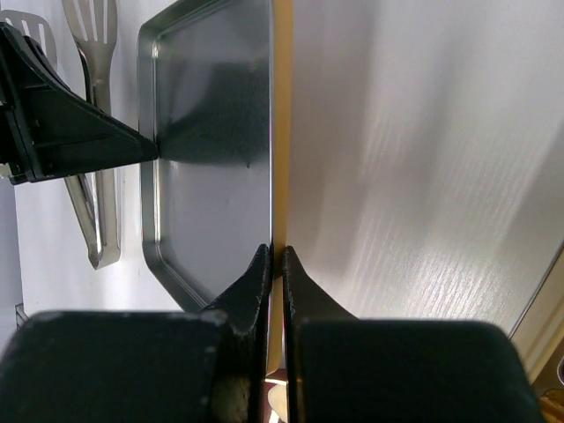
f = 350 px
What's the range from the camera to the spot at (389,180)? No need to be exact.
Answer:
Around 18 cm
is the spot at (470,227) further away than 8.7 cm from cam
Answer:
Yes
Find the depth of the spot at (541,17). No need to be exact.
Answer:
Around 14 cm
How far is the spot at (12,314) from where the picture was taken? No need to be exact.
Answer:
Around 62 cm
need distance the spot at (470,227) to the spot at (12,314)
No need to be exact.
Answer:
Around 77 cm
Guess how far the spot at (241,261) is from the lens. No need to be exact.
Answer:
Around 20 cm
